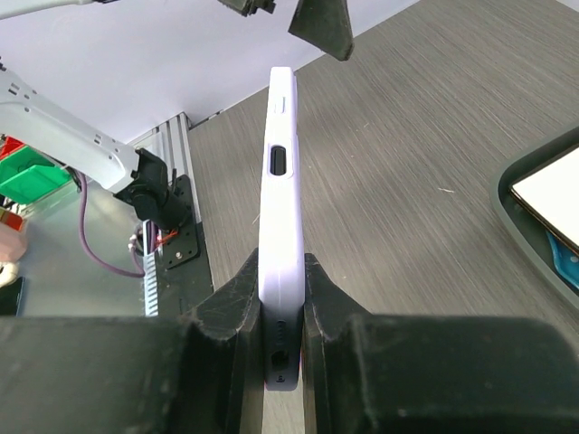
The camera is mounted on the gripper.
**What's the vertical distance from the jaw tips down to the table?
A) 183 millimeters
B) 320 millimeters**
B

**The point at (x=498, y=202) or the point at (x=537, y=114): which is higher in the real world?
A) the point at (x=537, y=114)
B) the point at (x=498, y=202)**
B

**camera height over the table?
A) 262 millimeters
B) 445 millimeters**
B

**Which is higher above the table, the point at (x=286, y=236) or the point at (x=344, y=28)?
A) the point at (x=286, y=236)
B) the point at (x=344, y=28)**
A

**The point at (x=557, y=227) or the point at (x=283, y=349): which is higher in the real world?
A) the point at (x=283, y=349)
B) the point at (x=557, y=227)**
A

